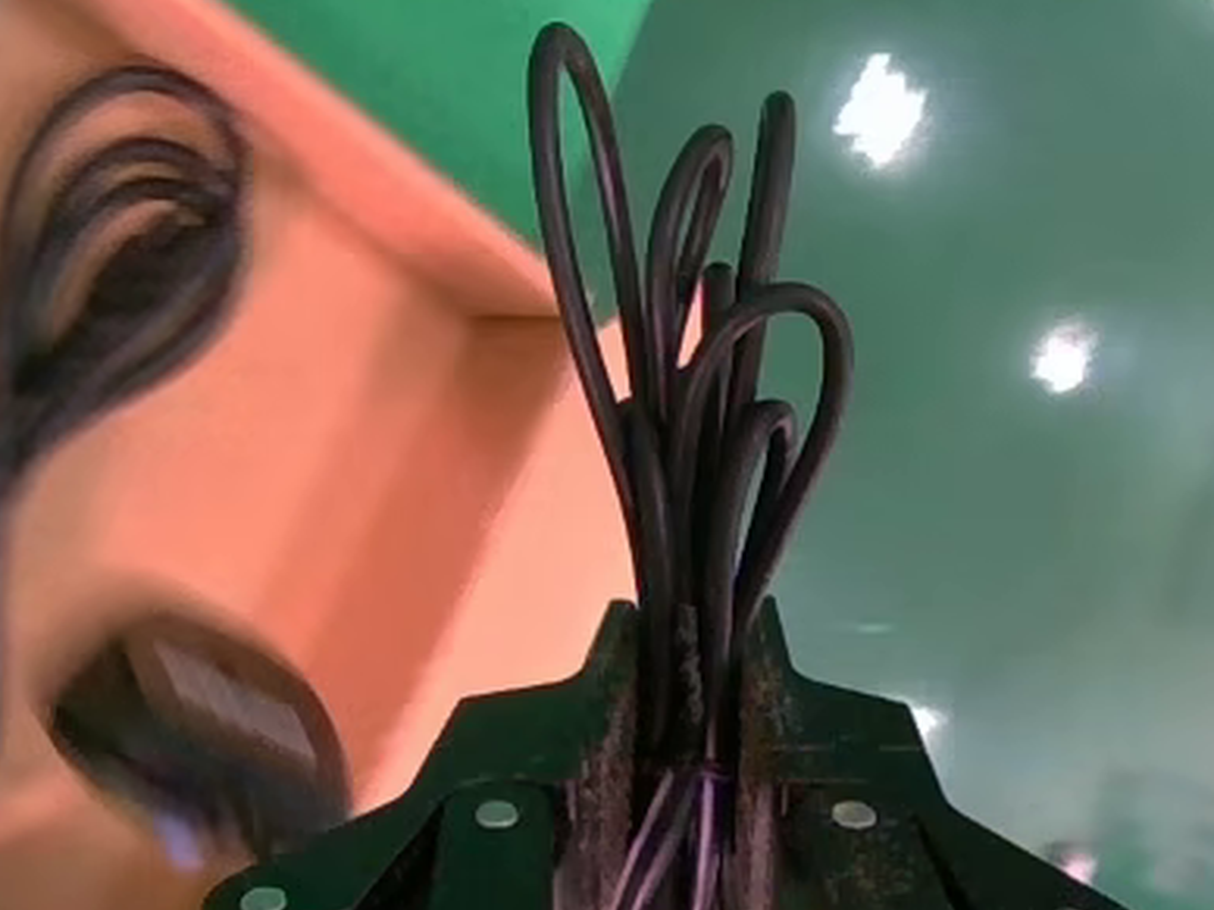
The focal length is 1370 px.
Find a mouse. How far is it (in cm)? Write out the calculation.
Position in the image: (204, 742)
Endpoints: (150, 814), (280, 661)
Size in pixels = √((280 − 150)² + (814 − 661)²) = 201 px
Physical size ≈ 6.2 cm
Depth = focal length × physical size ÷ size in pixels = 1370 × 6.2 ÷ 201 = 42.3 cm
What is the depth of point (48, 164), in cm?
34.3
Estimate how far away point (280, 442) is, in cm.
41.1
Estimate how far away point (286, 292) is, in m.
0.40
